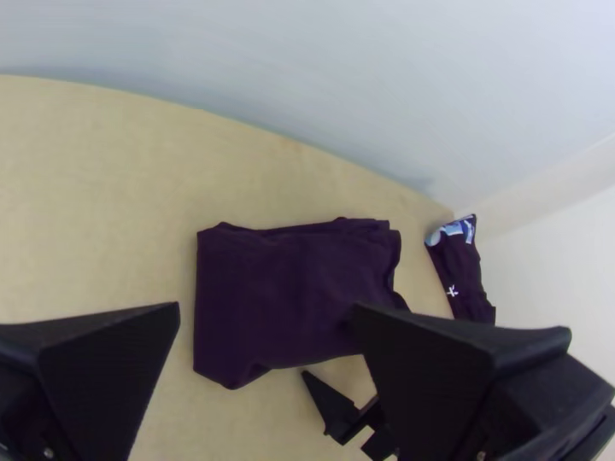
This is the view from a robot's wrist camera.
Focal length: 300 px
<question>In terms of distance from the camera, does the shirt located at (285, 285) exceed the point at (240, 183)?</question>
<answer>no</answer>
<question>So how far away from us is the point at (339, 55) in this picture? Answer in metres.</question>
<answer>0.360 m</answer>
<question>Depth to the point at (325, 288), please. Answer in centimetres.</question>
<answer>29.2 cm</answer>
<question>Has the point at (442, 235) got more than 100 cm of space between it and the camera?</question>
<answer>no</answer>
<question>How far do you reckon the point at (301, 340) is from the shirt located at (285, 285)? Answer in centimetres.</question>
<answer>5.6 cm</answer>
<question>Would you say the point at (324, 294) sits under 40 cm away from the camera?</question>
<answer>yes</answer>
